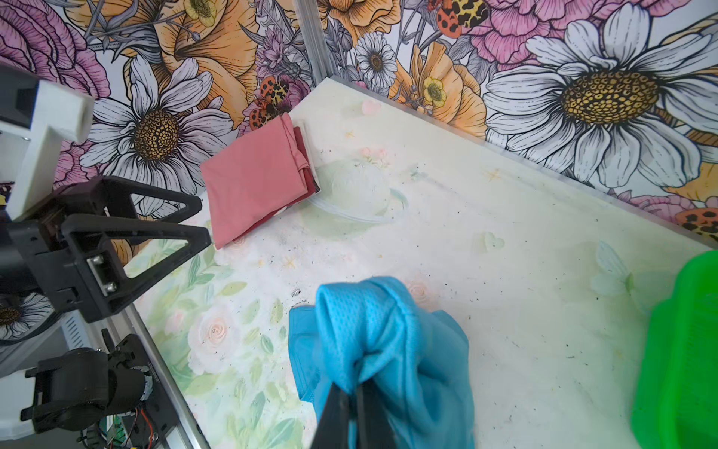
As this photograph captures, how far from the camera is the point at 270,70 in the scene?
25.36 inches

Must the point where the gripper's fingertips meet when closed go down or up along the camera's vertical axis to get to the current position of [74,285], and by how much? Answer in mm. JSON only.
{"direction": "up", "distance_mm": 22}

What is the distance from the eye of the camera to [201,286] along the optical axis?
50.8cm

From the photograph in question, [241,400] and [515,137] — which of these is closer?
[241,400]

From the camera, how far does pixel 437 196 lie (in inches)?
19.39

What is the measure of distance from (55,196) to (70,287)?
0.082 metres

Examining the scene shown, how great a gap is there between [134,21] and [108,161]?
24.3 cm

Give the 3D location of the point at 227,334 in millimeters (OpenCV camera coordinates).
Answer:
(-226, 165, 456)

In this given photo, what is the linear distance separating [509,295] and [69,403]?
62.0cm

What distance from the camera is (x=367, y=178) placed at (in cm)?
54.3

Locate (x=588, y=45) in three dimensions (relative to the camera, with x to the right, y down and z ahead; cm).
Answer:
(31.9, -24.4, 34.0)

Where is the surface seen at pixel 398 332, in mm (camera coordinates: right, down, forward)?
(15, 30, 84)

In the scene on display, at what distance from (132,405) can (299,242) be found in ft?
1.176

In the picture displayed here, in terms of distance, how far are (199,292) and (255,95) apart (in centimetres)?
47.4

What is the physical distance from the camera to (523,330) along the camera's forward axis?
0.373 m

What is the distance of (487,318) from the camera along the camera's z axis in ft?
1.277

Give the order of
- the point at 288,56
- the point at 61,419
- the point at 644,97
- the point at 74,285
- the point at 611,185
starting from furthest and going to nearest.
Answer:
the point at 288,56 > the point at 611,185 > the point at 644,97 > the point at 61,419 > the point at 74,285

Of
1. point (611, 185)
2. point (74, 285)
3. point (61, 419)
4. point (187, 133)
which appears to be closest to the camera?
point (74, 285)

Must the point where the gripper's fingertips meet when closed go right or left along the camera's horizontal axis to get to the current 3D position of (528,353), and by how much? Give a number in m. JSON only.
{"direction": "right", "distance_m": 0.255}

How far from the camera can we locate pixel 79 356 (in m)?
0.344

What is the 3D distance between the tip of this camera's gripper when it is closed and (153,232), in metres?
0.177

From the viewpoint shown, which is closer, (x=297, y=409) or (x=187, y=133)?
(x=297, y=409)

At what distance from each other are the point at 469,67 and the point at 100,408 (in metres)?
0.776

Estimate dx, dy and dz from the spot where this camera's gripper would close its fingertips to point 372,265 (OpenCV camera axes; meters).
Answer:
(0.038, -0.002, 0.365)

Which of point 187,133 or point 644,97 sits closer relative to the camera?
point 644,97

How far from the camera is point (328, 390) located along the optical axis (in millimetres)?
80

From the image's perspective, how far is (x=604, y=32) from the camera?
1.056ft
